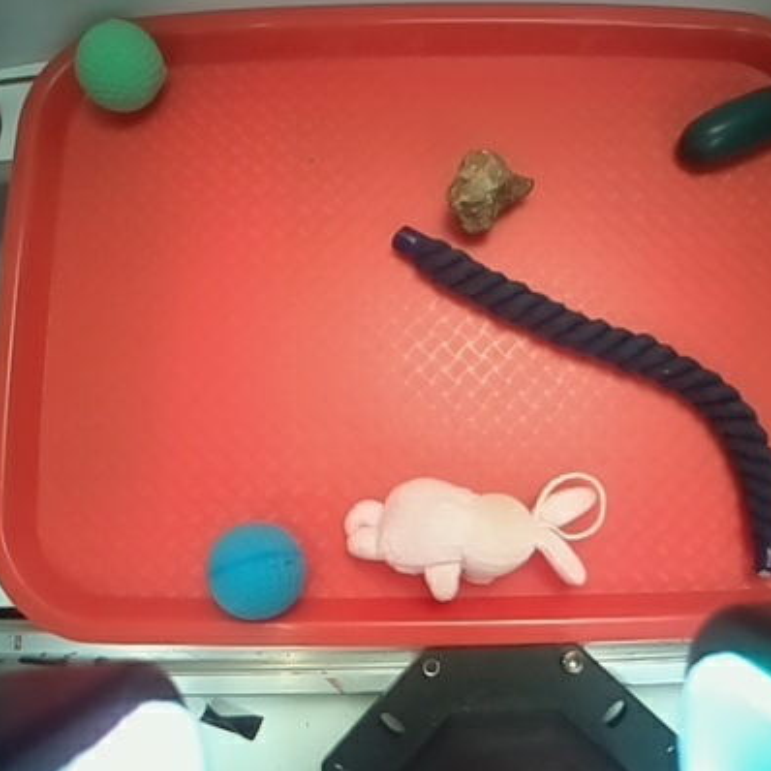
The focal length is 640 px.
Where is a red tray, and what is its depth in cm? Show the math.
Pixel: (210, 316)
Endpoints: (442, 8), (442, 644)
Size in pixels = 644 - 8 = 636 px
Actual size: about 28.8 cm
Distance from the camera = focal length * actual size / size in pixels = 640 * 28.8 / 636 = 29.0 cm
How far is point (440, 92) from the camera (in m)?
0.299
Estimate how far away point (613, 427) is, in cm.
28.7
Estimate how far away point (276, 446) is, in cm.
28.6
